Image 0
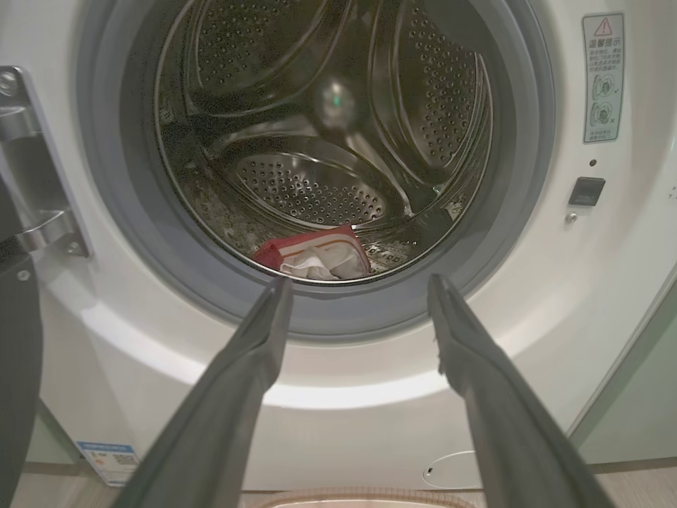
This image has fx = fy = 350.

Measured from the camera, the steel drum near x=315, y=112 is 56.1 cm away.
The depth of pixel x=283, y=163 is 61.6 cm.
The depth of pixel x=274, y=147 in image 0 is 60.0 cm.
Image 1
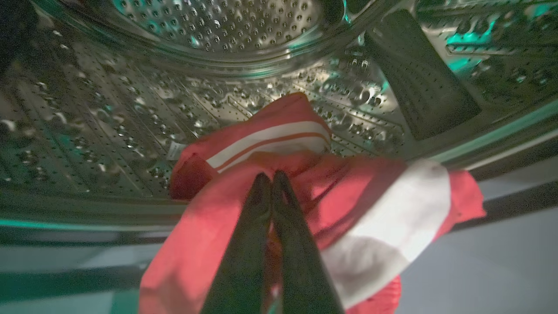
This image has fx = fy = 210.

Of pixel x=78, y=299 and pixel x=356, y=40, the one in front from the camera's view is pixel x=78, y=299.
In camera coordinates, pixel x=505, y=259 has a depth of 10.0 cm.
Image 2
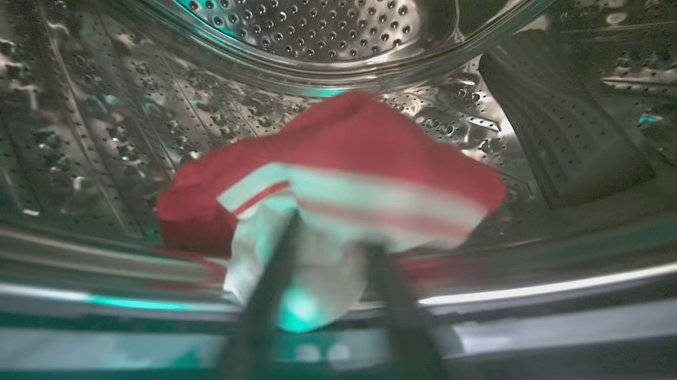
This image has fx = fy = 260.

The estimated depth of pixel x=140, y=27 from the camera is 24.2 cm.
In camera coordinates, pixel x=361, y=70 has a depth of 32.0 cm.
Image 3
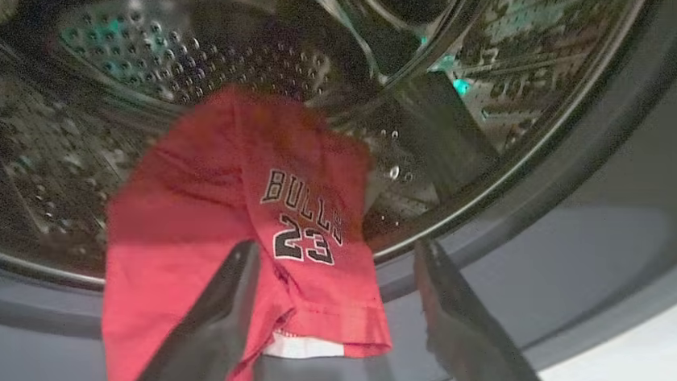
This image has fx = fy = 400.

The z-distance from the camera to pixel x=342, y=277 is 19.9 cm.
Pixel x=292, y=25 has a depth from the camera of 40.7 cm.
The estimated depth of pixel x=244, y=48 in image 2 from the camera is 29.5 cm.
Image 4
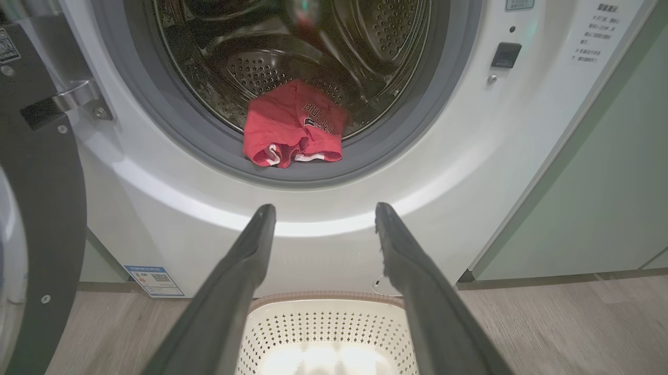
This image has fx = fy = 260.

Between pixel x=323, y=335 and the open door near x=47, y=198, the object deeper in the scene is pixel x=323, y=335.
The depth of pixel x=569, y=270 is 50.2 cm.
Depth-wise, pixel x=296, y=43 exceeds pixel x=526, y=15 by 32.6 cm.
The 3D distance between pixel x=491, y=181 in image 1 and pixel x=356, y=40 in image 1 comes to 27.1 cm.
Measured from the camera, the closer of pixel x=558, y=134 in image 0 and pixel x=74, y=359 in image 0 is pixel x=558, y=134 in image 0.
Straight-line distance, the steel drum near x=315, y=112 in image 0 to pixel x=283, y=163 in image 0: 10.8 cm.
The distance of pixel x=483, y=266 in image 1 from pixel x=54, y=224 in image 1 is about 23.0 cm.
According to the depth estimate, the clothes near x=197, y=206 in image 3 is 21.1 cm from the camera.
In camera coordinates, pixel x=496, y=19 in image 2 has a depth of 26.1 cm.
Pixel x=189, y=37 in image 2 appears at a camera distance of 26.9 cm.
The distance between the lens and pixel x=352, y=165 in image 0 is 61.2 cm.
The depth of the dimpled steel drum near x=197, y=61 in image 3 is 42.3 cm.
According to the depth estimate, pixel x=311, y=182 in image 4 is 33.5 cm from the camera.
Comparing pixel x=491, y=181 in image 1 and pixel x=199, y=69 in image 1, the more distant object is pixel x=199, y=69 in image 1.
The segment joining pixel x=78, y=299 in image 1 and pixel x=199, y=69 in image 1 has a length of 31.4 cm.
